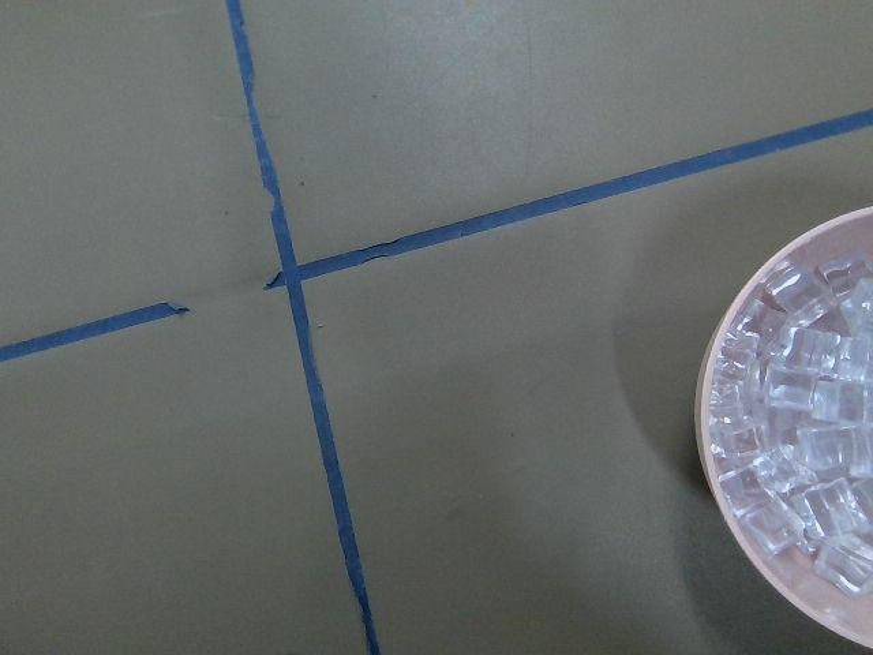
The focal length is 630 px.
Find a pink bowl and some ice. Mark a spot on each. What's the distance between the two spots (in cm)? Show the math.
Pink bowl: at (847, 614), depth ≈ 29.3 cm
Ice: at (795, 287), depth ≈ 33.1 cm
Offset across the image ≈ 15.6 cm
Depth offset = 33.1 − 29.3 = 3.8 cm
Distance = √(offset across the image² + depth offset²) = √(15.6² + 3.8²) = 16.1 cm
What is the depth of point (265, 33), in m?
0.427
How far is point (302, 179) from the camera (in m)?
0.416
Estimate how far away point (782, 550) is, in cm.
31.5
